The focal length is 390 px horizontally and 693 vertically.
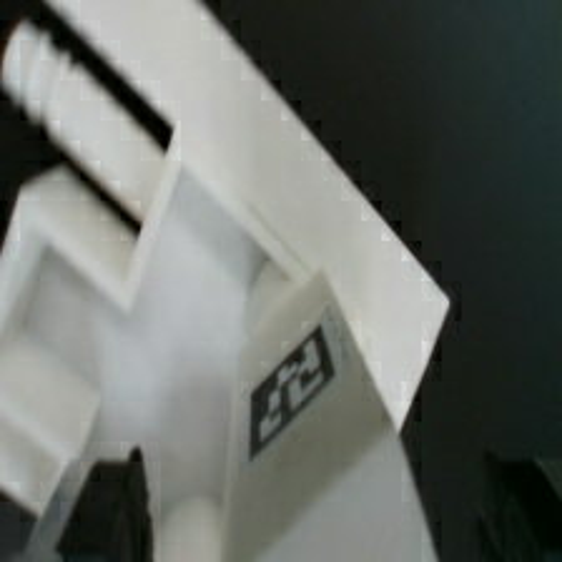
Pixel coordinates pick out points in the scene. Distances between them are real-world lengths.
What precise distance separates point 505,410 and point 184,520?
142 mm

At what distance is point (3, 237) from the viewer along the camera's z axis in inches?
5.44

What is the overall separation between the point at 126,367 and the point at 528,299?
0.166 meters

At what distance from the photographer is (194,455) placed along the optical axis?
16.1cm

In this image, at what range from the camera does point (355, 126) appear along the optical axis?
150 millimetres

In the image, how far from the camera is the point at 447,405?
17.3 centimetres

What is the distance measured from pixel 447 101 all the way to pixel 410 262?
0.048 m

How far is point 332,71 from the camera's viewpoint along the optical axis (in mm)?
145

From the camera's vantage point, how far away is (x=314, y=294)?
0.364ft

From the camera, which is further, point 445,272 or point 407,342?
point 445,272

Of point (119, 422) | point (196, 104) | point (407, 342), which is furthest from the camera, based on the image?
point (119, 422)

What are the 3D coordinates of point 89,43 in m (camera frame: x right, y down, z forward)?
(-0.065, -0.044, 0.133)

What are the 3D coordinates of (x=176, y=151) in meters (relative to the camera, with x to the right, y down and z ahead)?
(-0.031, -0.020, 0.115)

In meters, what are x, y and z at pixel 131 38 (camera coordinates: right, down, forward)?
(-0.042, -0.036, 0.108)

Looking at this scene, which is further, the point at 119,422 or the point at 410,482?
the point at 119,422

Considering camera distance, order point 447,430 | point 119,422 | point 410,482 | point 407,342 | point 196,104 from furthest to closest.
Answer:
point 447,430, point 119,422, point 407,342, point 196,104, point 410,482

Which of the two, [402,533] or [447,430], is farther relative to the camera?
[447,430]

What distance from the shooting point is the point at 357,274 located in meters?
0.127

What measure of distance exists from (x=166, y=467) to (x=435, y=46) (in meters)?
0.139

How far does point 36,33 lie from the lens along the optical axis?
4.63 inches

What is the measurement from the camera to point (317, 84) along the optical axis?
145 mm

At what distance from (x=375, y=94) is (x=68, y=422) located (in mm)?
126

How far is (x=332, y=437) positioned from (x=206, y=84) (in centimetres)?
7.1
